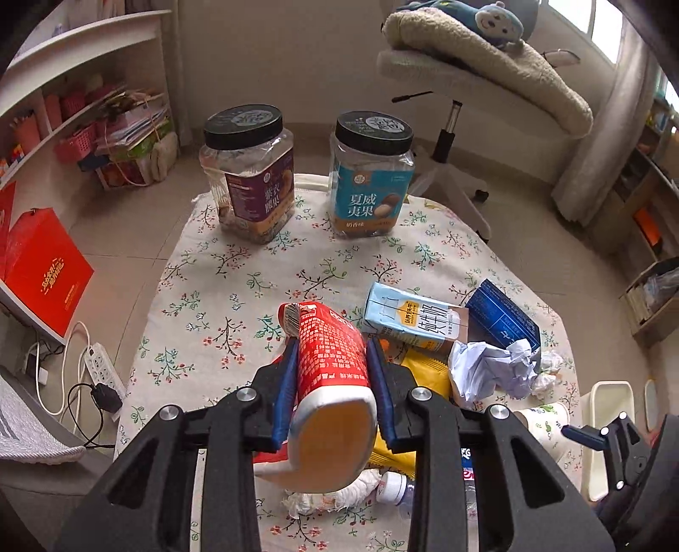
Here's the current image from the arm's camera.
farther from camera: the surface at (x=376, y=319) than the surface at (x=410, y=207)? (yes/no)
No.
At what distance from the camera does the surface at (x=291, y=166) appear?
31.8 centimetres.
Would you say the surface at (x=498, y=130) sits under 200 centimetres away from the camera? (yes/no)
Yes.
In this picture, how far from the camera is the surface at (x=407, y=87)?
86.5 centimetres.
